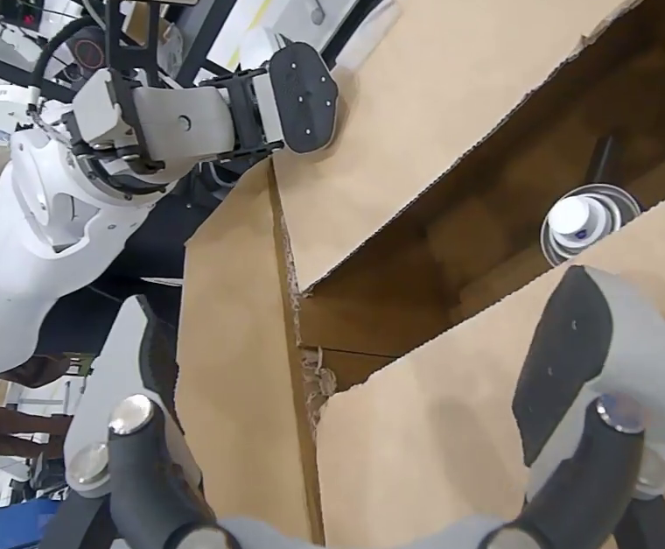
- So how far away from us is the bottle seen at (579, 223) in this picture? Tell me briefly.
- Maybe 0.159 meters.
- So how far away from us is the point at (582, 371) in this picture? Tell me briefly.
- Maybe 0.074 meters.
- So how far away from us is the point at (280, 285) in this picture? Tell me briefly.
- Maybe 0.249 meters.
- So how far away from us is the point at (445, 259) in this picture? Tell me briefly.
- Maybe 0.339 meters.
- So how far away from us is the point at (142, 138) in this picture? Tell me briefly.
- Maybe 0.227 meters.
